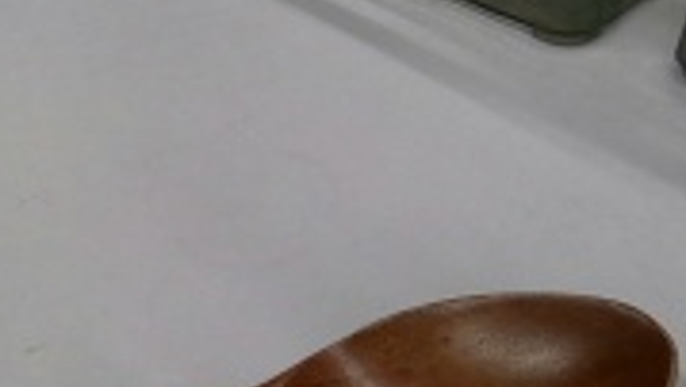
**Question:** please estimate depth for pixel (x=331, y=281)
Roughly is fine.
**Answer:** About 177 mm from the camera.

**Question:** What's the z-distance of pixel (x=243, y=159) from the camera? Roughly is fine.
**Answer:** It's 206 mm away.

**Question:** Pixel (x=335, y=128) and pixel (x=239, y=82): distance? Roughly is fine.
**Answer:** My estimate is 34 mm.

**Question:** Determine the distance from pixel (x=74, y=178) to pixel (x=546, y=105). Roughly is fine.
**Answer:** About 118 mm apart.

